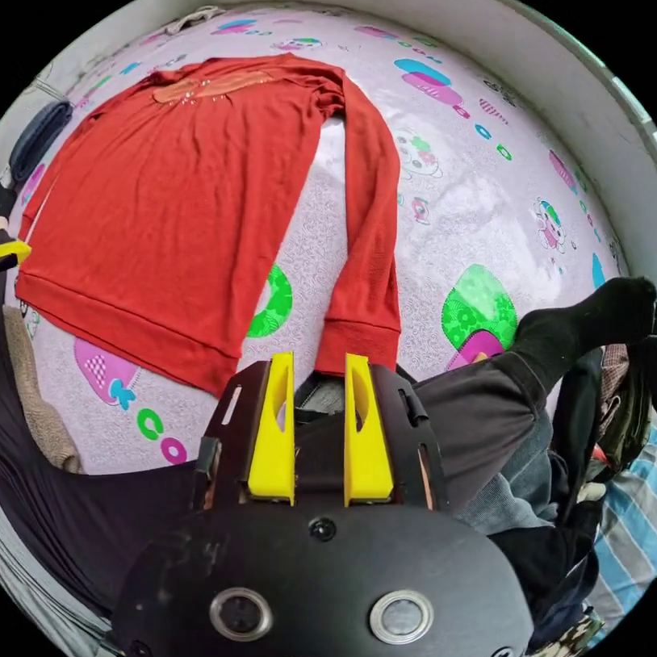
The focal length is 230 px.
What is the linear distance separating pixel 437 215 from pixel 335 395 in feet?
1.15

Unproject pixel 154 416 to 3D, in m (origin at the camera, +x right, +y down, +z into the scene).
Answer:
(-0.283, 0.135, 0.283)

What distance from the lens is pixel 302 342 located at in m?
0.31

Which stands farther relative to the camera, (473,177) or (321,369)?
(473,177)

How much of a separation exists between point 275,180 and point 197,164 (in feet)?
0.51

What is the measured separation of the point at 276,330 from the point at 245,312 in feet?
0.16

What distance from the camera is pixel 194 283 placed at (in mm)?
291

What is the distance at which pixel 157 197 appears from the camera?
288 millimetres

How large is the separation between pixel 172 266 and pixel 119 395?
23.7 cm

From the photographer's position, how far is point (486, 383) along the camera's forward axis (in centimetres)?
24.8

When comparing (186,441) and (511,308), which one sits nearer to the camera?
(186,441)

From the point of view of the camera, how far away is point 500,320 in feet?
1.18

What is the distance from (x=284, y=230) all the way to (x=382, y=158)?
8.69 inches

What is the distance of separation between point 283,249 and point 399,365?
0.24m

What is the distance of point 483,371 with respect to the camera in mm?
262

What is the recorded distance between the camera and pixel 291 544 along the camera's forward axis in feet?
0.12

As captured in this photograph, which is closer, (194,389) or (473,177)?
(194,389)

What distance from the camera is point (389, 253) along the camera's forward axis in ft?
1.05

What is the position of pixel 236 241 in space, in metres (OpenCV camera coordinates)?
(-0.130, -0.127, 0.301)

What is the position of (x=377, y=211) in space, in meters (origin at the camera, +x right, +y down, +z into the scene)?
(0.073, -0.175, 0.314)

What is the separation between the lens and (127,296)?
27.6 centimetres
